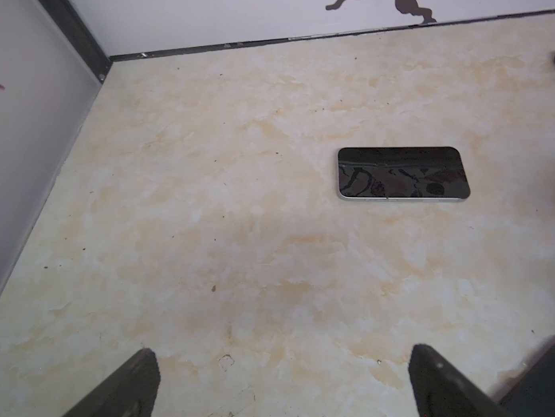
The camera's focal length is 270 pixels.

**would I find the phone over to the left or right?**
right

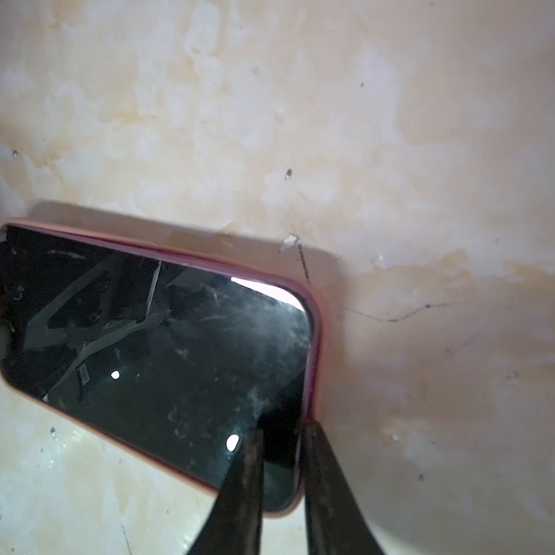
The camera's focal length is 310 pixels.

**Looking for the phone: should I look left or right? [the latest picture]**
left

